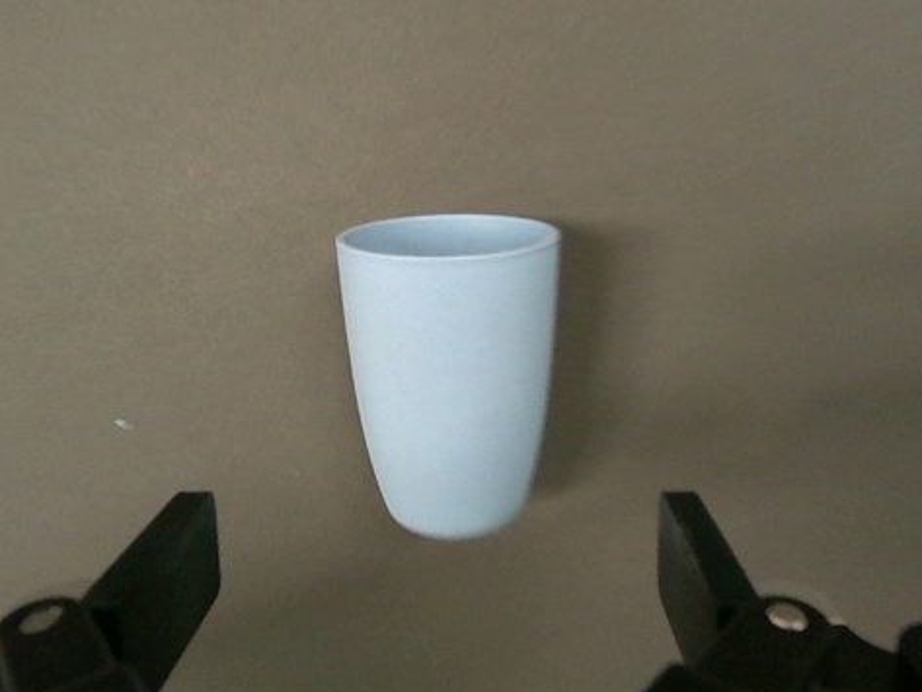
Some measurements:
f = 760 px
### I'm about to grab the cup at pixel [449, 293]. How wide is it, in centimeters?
About 7 cm

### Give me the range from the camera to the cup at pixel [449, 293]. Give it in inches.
About 10 in

